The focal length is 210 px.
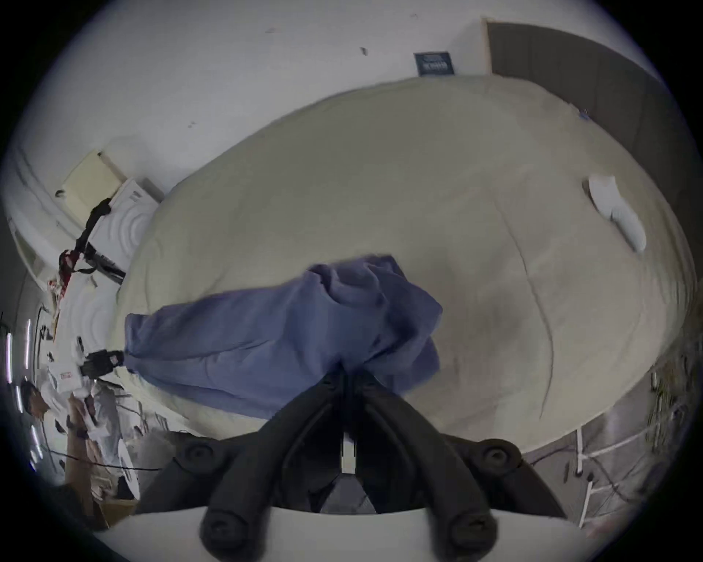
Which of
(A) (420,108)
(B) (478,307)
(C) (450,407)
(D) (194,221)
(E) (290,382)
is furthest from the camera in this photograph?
(D) (194,221)

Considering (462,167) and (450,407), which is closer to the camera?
(450,407)

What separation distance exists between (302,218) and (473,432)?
31.3cm

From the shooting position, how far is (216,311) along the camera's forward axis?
9.69 inches

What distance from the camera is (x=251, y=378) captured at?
0.634 feet

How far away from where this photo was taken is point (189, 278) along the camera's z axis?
1.066ft

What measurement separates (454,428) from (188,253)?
1.778 ft

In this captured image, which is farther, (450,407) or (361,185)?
(361,185)

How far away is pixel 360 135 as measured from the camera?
1.180 feet

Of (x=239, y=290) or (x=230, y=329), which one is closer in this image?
(x=230, y=329)

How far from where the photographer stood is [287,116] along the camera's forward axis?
720mm

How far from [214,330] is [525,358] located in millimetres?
344

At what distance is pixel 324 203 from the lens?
28.2cm

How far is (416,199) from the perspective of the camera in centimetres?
23.3

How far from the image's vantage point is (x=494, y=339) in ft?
0.47

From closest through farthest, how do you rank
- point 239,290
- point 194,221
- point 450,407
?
point 450,407 → point 239,290 → point 194,221

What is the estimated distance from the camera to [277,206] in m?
0.32

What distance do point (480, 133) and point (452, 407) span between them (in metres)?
0.41

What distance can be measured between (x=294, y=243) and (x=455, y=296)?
0.20 m

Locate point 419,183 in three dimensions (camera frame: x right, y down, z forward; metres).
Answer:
(0.088, -0.128, 0.244)

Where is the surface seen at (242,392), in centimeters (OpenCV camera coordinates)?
(-12.4, 12.6, 19.4)

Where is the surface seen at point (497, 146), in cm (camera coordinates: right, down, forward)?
(23.2, -21.4, 23.2)

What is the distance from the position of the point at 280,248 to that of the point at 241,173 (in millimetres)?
402
